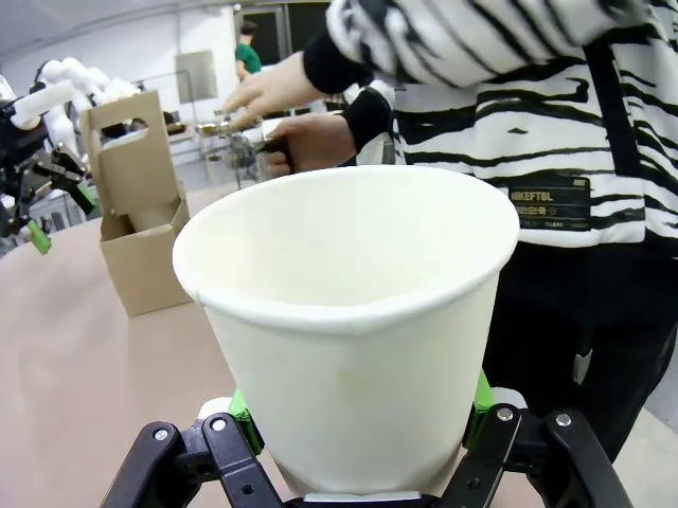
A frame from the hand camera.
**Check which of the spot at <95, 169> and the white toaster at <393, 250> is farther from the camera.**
This photo doesn't show any white toaster.

**What depth does the camera see the spot at <305, 165> at in centimeters?**
The distance between the lens and the spot at <305, 165> is 42.6 cm.

